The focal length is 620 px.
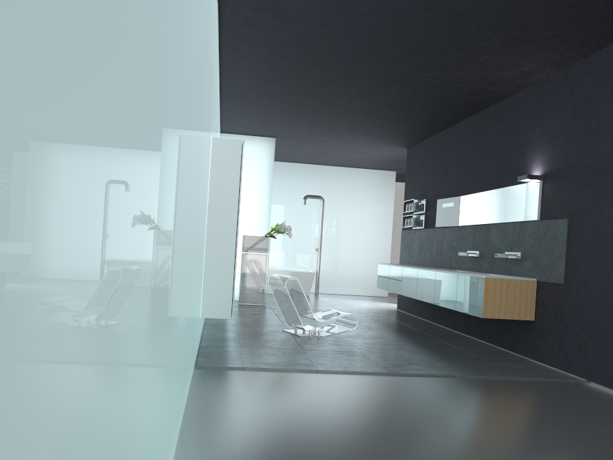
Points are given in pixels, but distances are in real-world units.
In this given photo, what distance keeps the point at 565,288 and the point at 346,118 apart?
561 cm

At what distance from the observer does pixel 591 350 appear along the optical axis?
6.89 m

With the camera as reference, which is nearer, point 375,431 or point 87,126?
point 87,126

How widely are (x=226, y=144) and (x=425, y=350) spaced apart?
12.6ft

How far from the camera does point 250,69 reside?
8.93m

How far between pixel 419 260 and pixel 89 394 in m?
12.4

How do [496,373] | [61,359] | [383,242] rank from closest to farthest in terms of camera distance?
[61,359]
[496,373]
[383,242]

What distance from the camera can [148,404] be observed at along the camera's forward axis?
1.99m

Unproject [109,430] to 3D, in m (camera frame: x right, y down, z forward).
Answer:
(-0.40, 0.41, 1.26)

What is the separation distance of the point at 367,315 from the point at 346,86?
16.5 ft

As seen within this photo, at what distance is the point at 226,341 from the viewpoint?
808 cm

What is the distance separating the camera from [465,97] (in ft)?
31.7

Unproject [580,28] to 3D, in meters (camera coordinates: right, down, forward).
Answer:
(2.90, -2.12, 6.61)

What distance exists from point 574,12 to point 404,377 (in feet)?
13.3

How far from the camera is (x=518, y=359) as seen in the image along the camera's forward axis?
8.13 metres

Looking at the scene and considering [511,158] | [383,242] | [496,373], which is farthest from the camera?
[383,242]

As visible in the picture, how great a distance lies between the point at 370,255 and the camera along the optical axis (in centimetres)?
1840

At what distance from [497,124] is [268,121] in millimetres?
4694

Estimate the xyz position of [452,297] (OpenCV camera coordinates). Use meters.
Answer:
(2.17, 1.01, 9.15)

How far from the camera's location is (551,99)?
8.22m

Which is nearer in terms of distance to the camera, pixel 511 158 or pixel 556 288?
pixel 556 288

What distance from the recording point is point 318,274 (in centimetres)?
1740

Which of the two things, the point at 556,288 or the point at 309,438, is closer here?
the point at 309,438
